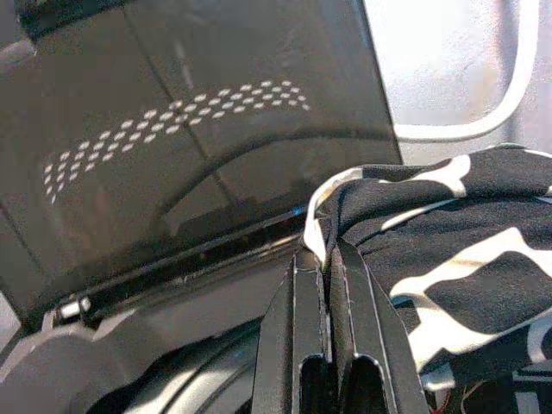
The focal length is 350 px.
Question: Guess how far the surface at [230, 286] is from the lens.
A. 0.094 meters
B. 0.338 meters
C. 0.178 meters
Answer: B. 0.338 meters

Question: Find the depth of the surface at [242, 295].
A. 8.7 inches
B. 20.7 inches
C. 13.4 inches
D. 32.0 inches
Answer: C. 13.4 inches

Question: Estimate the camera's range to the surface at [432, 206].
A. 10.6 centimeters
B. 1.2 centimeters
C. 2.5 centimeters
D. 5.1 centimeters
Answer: A. 10.6 centimeters

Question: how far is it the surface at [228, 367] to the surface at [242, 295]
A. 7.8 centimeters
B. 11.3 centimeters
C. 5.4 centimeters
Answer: B. 11.3 centimeters

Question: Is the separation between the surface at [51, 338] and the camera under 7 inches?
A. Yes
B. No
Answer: B. No

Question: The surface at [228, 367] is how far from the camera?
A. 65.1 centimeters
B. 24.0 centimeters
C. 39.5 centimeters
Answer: C. 39.5 centimeters

